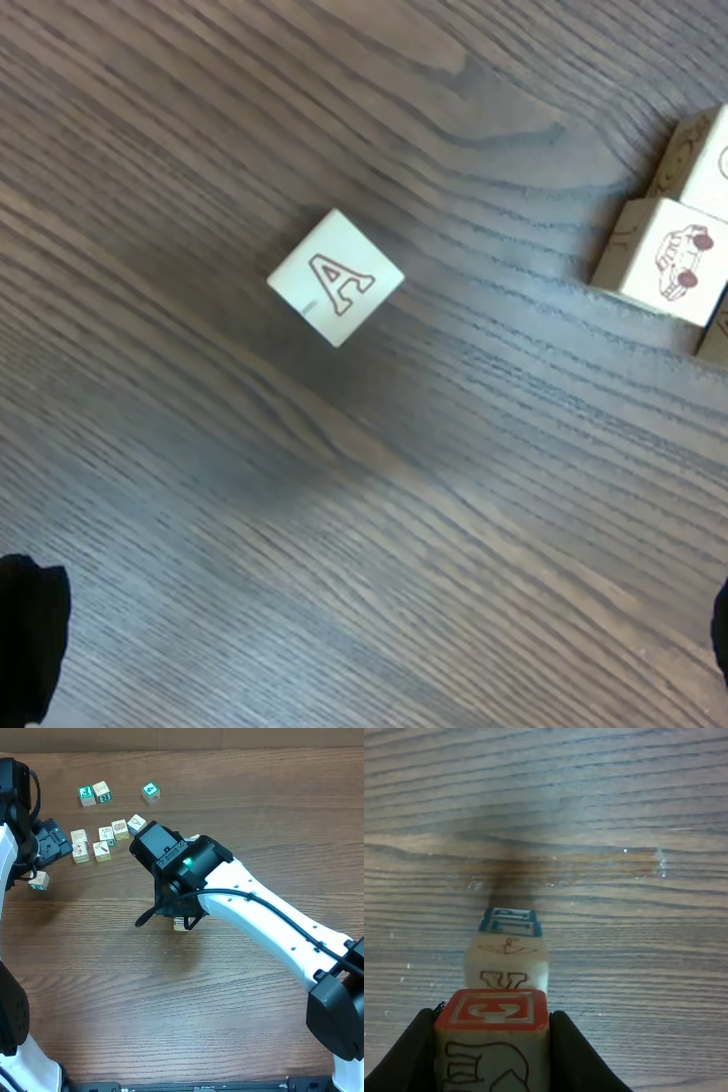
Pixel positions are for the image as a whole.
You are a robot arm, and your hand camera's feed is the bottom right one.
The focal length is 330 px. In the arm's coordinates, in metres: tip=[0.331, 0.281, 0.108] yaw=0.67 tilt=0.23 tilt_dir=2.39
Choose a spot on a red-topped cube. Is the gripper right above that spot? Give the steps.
Red-topped cube: pixel (490, 1009)
Going straight down, the gripper lands at: (502, 1029)
Gap right in the picture ~ -0.003 m
Gap up in the picture ~ 0.009 m
Picture right, in the arm's axes = (cos(yaw), sin(yaw)) = (cos(0.67), sin(0.67)) = (0.784, 0.621)
Picture up, in the arm's axes = (-sin(yaw), cos(yaw)) = (-0.621, 0.784)
Move = gap right * picture right + gap up * picture up = -0.003 * (0.784, 0.621) + 0.009 * (-0.621, 0.784) = (-0.008, 0.005) m
New position = tip + move = (0.331, 0.281) + (-0.008, 0.005) = (0.323, 0.286) m
Length of the move = sqrt((-0.008)**2 + 0.005**2) = 0.009 m
Lined up (within 0.02 m)? 0.009 < 0.02, so yes
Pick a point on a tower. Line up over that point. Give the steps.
Tower: pixel (509, 946)
Going straight down, the gripper lands at: (502, 1029)
Gap right in the picture ~ 0.001 m
Gap up in the picture ~ 0.012 m
Picture right, in the arm's axes = (cos(yaw), sin(yaw)) = (cos(0.67), sin(0.67)) = (0.784, 0.621)
Picture up, in the arm's axes = (-sin(yaw), cos(yaw)) = (-0.621, 0.784)
Move = gap right * picture right + gap up * picture up = 0.001 * (0.784, 0.621) + 0.012 * (-0.621, 0.784) = (-0.007, 0.010) m
New position = tip + move = (0.331, 0.281) + (-0.007, 0.010) = (0.324, 0.291) m
Length of the move = sqrt((-0.007)**2 + 0.010**2) = 0.012 m
Lined up to begin with (within 0.02 m)? 0.012 < 0.02, so yes
